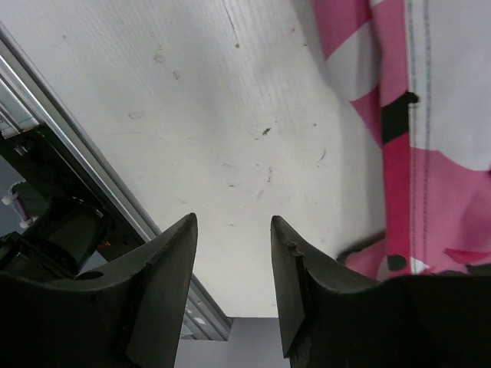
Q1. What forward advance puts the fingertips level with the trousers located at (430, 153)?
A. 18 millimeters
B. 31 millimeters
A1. B.

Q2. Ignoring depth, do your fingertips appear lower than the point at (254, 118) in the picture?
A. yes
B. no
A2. A.

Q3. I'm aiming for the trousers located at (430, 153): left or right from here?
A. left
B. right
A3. B.

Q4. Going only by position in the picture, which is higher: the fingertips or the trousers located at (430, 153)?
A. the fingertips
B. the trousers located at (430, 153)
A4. B.

